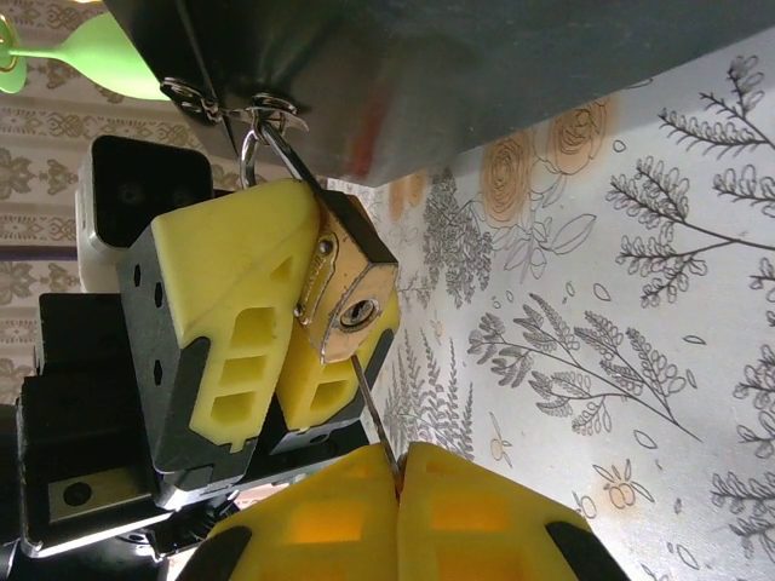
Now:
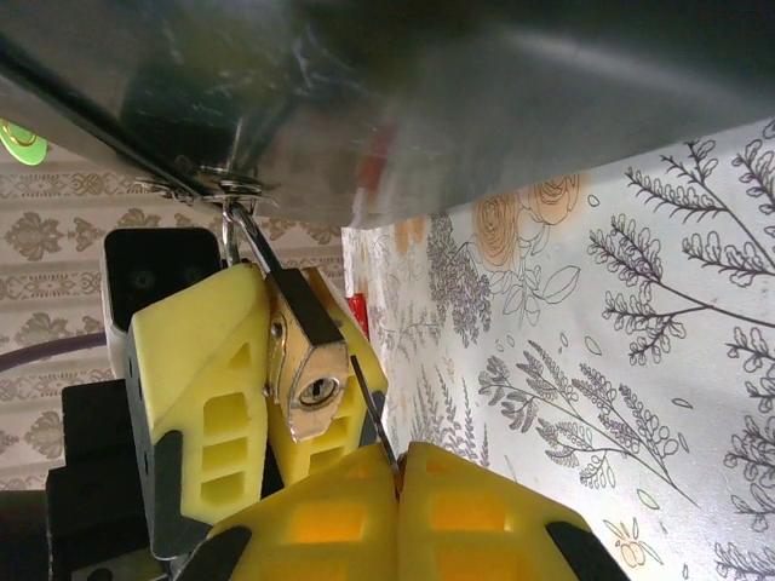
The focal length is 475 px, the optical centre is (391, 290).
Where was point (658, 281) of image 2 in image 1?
[682, 220]
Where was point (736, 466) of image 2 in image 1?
[747, 396]
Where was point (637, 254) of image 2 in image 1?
[662, 196]
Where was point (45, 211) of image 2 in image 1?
[17, 148]
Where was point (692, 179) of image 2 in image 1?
[732, 114]
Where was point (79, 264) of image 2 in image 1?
[49, 208]
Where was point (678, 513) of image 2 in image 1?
[677, 449]
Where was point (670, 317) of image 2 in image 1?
[691, 256]
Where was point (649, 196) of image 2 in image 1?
[682, 136]
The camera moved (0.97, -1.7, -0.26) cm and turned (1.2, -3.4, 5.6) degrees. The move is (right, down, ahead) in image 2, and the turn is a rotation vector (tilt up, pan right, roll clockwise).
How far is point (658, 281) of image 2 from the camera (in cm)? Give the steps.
In image 1: (682, 220)
Lens distortion: small
Corrected for the turn = (682, 220) rotated by (-1.2, 3.4, -5.6) degrees = (713, 197)
Disparity in y = 197 − 281 = -84 px
Pixels from centre = 197 − 290 = -93 px
Depth = (focal length × move down − pixels from centre × move ahead) ÷ disparity = (475 × (-1.7) − (-93) × (-0.26)) ÷ (-84) = (-807.5 − 24.18) ÷ (-84) = -831.68 ÷ (-84) = 9.9 cm
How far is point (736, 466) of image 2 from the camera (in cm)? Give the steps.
In image 1: (747, 396)
Lens distortion: small
Corrected for the turn = (747, 396) rotated by (-1.2, 3.4, -5.6) degrees = (805, 373)
Disparity in y = 373 − 466 = -93 px
Pixels from centre = 373 − 290 = 83 px
Depth = (focal length × move down − pixels from centre × move ahead) ÷ disparity = (475 × (-1.7) − 83 × (-0.26)) ÷ (-93) = (-807.5 − (-21.58)) ÷ (-93) = -785.92 ÷ (-93) = 8.5 cm
